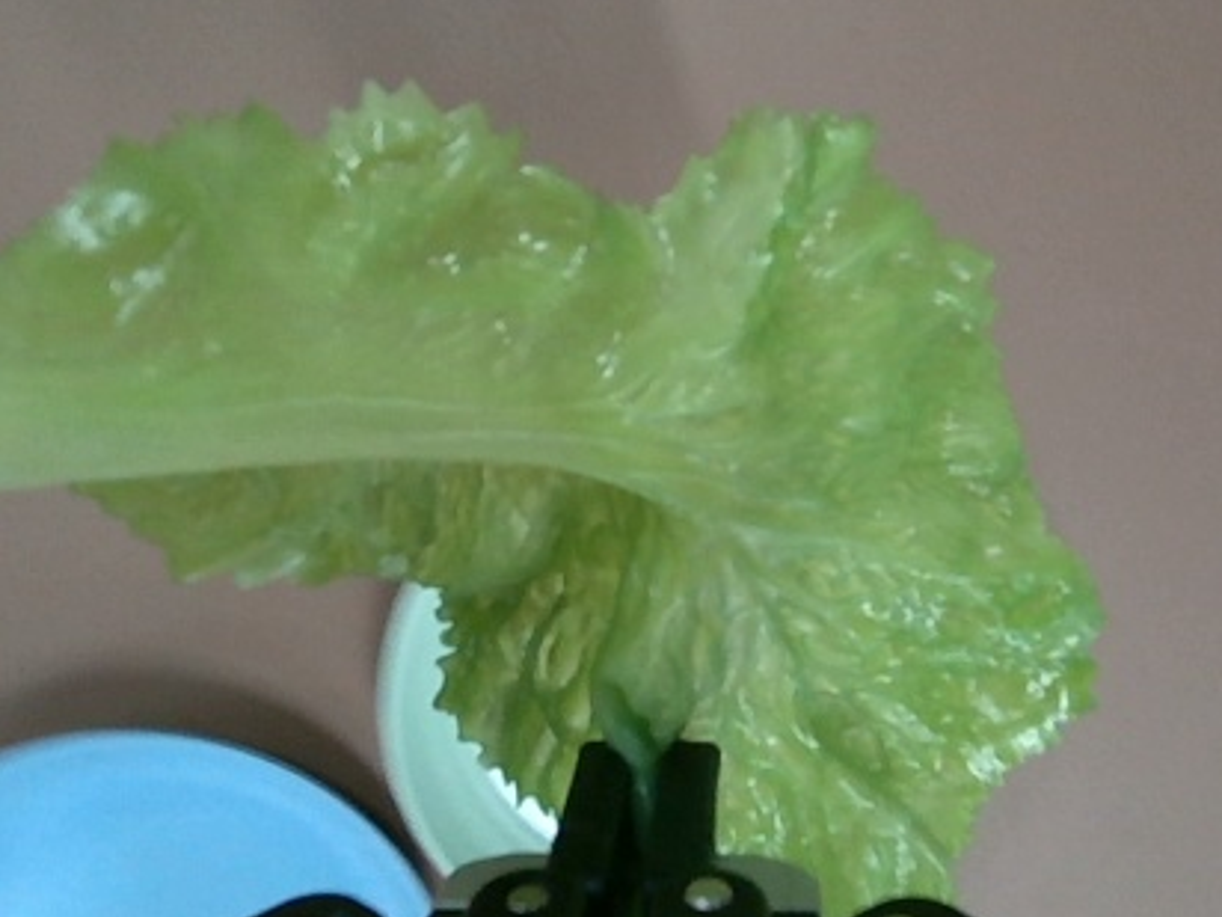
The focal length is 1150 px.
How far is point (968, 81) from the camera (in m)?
0.367
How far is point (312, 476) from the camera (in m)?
0.147
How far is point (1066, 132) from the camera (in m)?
0.374
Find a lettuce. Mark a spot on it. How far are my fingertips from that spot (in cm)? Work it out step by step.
Where the fingertips would meet: at (646, 854), depth ≈ 16.4 cm
Lettuce: at (686, 443), depth ≈ 13.6 cm
Ahead = object depth − fingertip depth = 13.6 − 16.4 = -2.8 cm
Right of the fingertips ≈ 0.7 cm
Down from the fingertips ≈ -5.9 cm
Straight-line distance = √(ahead² + right² + down²) = √((-2.8)² + 0.7² + (-5.9)²) = 6.6 cm
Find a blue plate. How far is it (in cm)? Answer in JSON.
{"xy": [51, 868], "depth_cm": 37.8}
